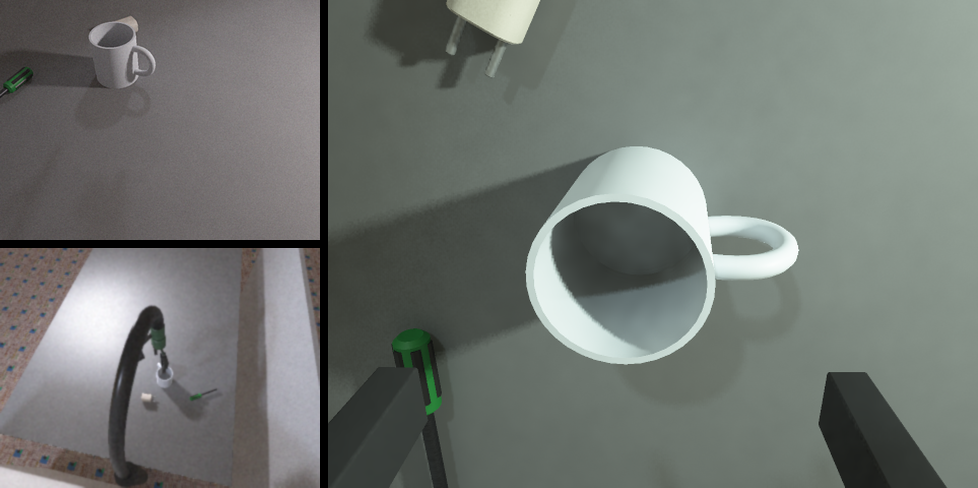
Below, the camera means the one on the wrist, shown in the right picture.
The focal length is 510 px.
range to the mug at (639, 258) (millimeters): 269
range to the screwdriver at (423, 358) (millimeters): 287
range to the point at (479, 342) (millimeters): 300
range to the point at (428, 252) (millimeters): 279
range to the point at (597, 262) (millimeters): 268
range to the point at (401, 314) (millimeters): 296
